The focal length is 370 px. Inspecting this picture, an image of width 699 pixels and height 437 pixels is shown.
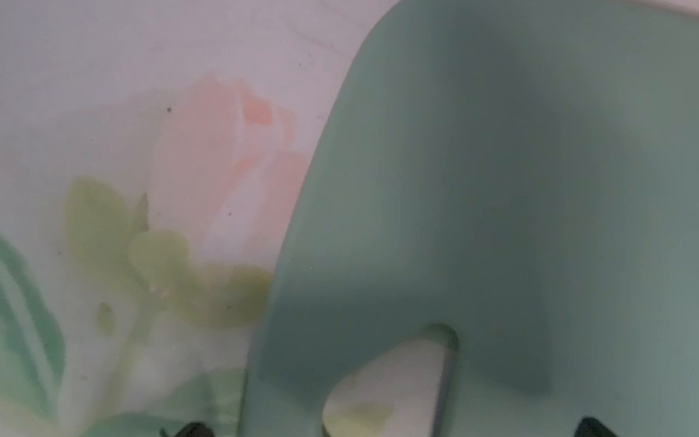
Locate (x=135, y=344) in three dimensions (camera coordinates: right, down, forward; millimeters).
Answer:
(-55, 31, 108)

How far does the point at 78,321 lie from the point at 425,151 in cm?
9.9

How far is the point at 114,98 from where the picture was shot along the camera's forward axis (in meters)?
0.100

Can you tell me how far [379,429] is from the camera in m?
0.108

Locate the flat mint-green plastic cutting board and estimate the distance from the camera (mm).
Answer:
(620, 233), 101 mm

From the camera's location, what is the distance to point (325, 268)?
104 millimetres

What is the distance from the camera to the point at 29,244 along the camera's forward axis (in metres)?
0.104

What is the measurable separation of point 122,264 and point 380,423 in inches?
3.15

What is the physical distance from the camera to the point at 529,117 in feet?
0.322

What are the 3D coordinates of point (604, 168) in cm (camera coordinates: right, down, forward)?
(7.4, -1.4, 9.9)

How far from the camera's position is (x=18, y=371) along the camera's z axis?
0.109 m

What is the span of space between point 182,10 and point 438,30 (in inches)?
2.56

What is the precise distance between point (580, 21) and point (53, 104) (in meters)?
0.138

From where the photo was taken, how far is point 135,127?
0.101 m

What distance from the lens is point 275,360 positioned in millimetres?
107
